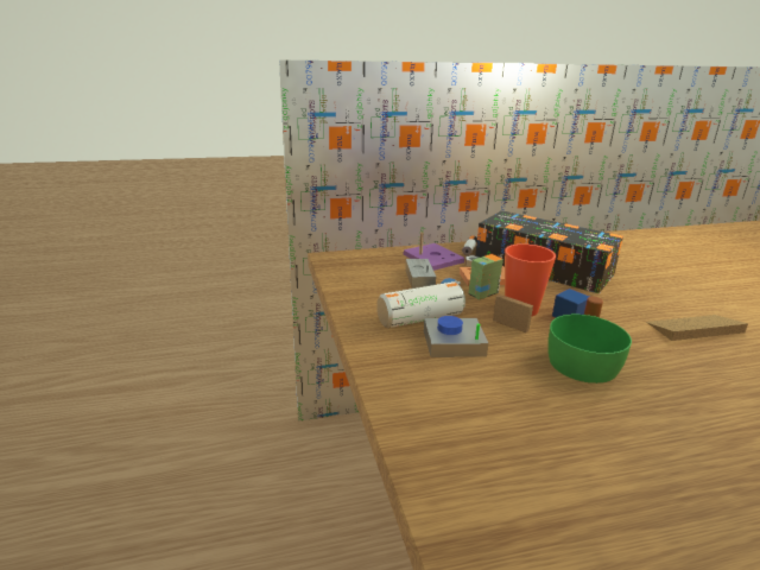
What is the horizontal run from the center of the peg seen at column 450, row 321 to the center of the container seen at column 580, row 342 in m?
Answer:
0.190
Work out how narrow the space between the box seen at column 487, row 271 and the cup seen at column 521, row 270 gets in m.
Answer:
0.027
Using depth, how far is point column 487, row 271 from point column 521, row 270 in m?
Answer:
0.085
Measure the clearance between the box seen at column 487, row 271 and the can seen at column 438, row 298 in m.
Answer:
0.058
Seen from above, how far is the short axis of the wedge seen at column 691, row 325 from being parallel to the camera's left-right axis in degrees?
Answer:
76
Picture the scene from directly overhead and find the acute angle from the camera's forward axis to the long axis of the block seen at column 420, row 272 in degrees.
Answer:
6
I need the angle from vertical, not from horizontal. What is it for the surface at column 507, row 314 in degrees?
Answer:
0
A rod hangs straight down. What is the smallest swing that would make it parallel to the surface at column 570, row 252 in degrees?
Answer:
0
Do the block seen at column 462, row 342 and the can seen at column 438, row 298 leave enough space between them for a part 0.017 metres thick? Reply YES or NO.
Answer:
NO
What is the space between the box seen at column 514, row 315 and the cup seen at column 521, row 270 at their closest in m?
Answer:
0.026
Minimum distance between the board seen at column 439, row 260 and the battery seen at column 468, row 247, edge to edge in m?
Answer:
0.024
